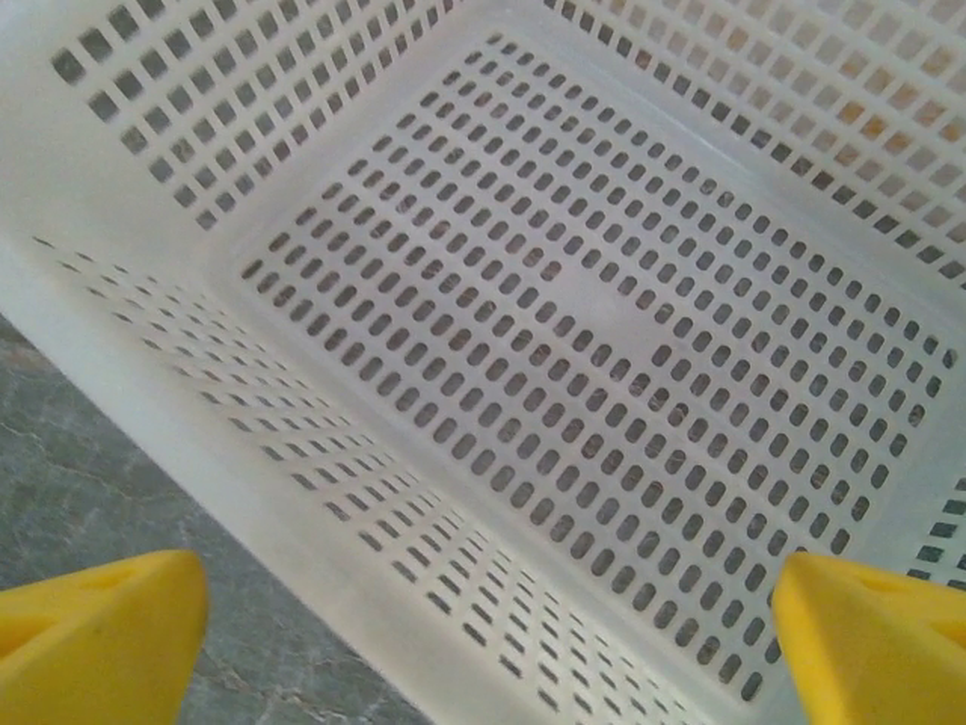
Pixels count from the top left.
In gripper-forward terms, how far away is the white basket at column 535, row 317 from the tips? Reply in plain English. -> The remaining forward travel before the fingers are even with the white basket at column 535, row 317 is 15.5 centimeters.
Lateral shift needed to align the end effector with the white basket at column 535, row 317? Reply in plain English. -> The sideways correction needed to align the end effector with the white basket at column 535, row 317 is 1.8 centimeters to the right.
